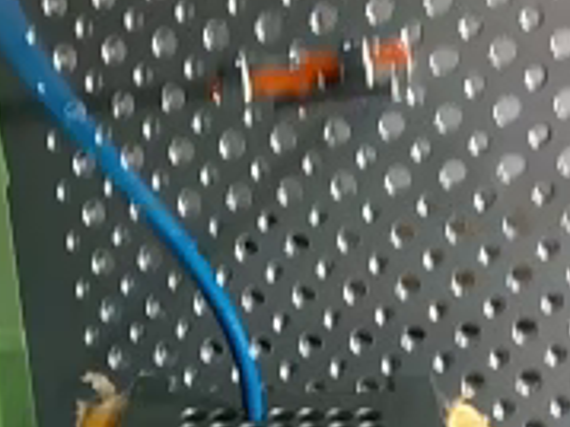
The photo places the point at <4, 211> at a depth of 38 centimeters.
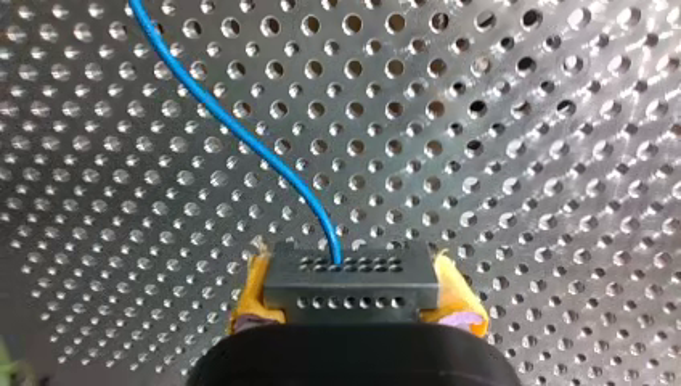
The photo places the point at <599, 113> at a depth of 23 centimeters.
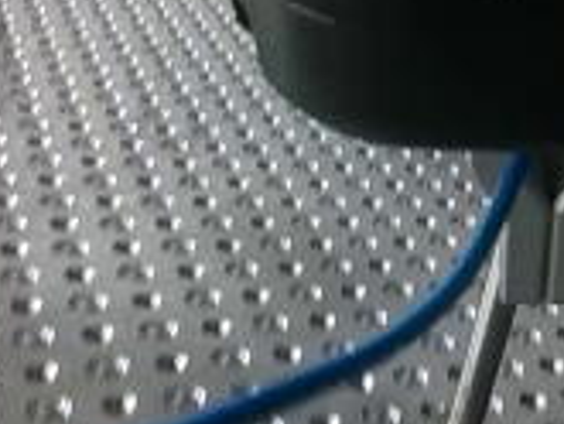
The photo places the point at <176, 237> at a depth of 31 centimeters.
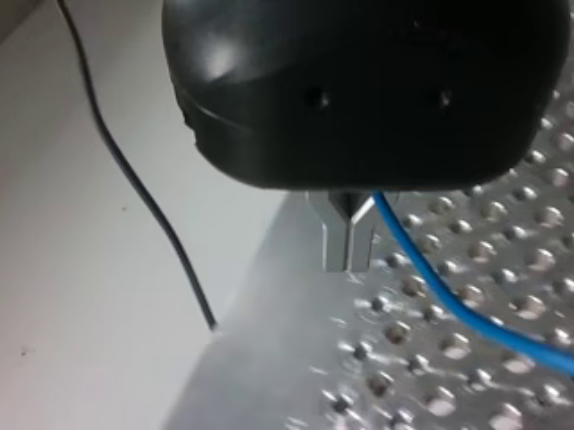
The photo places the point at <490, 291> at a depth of 19 centimeters.
